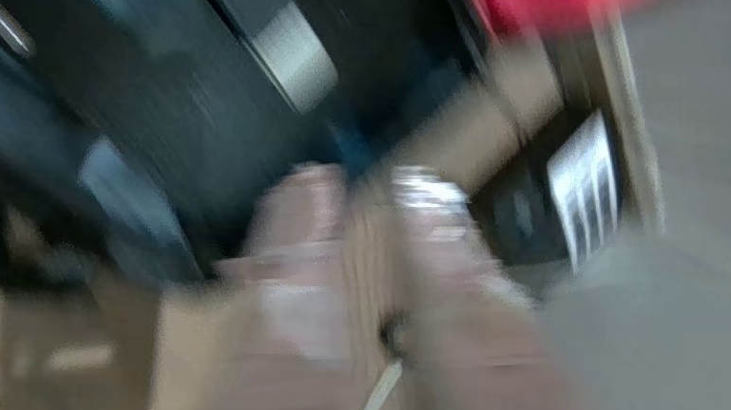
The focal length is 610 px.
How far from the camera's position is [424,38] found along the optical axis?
11.94 inches

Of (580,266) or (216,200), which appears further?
(580,266)

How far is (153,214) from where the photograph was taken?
0.845 feet

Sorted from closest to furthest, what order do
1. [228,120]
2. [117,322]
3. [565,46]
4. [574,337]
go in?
[228,120] → [117,322] → [565,46] → [574,337]

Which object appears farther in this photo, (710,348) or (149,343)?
(710,348)

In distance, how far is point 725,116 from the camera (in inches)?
20.32

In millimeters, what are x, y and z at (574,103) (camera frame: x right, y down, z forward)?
(209, -102, 644)

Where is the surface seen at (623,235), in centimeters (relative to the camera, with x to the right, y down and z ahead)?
(31.9, 3.9, 79.2)

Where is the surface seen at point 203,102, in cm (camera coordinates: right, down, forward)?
(-6.7, -4.2, 24.8)

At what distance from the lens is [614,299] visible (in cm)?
74.8

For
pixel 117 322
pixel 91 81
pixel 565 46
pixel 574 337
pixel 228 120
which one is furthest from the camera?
pixel 574 337

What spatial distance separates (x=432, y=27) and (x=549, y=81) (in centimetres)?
34.4

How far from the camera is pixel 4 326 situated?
15.88 inches

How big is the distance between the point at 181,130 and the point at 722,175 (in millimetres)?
519

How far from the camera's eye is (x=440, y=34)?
306mm

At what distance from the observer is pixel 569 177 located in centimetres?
62.2

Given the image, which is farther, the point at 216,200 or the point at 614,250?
the point at 614,250

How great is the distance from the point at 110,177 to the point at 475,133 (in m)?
0.419

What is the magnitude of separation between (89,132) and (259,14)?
0.270ft

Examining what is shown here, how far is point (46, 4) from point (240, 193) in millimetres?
124

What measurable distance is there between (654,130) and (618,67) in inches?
3.36

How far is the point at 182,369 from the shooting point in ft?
1.692

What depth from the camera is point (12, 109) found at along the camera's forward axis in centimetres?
19.8
